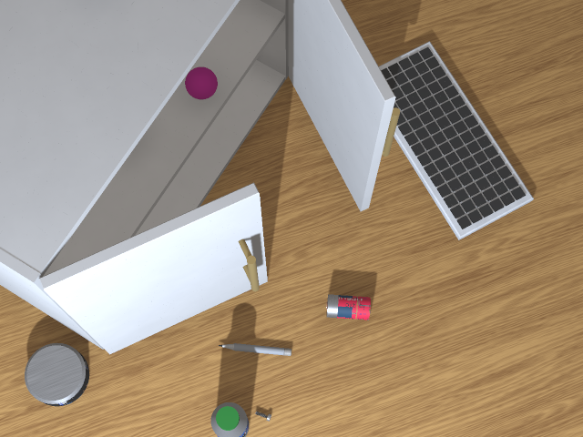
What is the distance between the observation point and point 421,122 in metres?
1.464

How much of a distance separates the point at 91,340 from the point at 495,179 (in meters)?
0.635

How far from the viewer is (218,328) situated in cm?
138.1

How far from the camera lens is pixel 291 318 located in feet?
4.548

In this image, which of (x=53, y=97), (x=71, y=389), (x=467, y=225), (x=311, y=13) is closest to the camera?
(x=53, y=97)

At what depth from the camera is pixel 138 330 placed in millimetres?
1317

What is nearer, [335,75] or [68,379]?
[335,75]

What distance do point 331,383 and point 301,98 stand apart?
44.0 cm

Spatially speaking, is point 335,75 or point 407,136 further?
point 407,136

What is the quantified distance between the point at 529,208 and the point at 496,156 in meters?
0.092

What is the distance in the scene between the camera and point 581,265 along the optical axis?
141.1 centimetres

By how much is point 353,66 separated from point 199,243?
0.275 m

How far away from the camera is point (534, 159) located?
1.463m

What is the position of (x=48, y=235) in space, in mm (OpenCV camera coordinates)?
(-258, 18, 1016)

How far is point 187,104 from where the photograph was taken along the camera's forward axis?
1.271 m

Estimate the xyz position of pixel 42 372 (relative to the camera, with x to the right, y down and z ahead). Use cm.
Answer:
(-34.6, 21.4, 132.6)

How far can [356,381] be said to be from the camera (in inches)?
53.46
